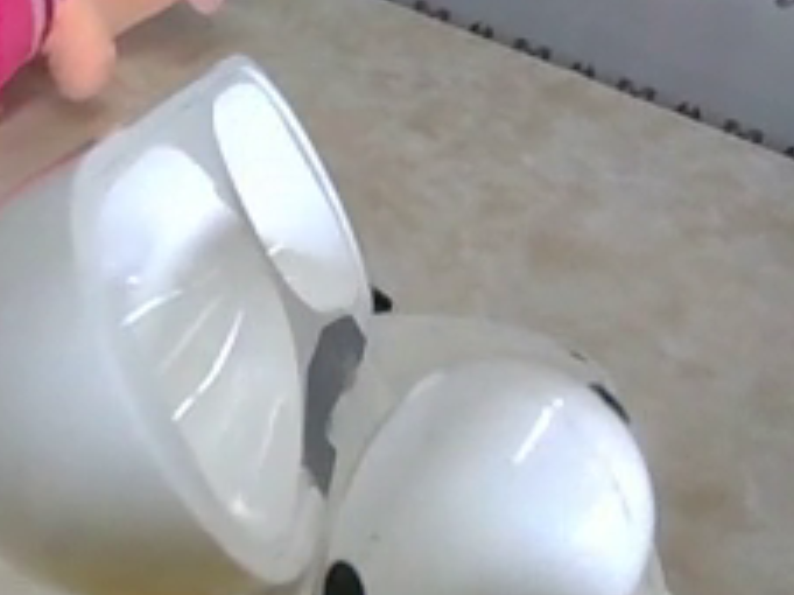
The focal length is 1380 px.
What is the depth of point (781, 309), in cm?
49.8
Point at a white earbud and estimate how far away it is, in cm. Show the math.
Location: (498, 512)
Edge pixels: (336, 509), (652, 548)
Apparent size = √((652 - 336)² + (548 - 509)²) = 318 px
Physical size ≈ 1.5 cm
Depth = focal length · physical size / apparent size = 1380 · 1.5 / 318 = 6.5 cm
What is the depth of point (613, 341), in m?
0.454
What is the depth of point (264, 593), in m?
0.065
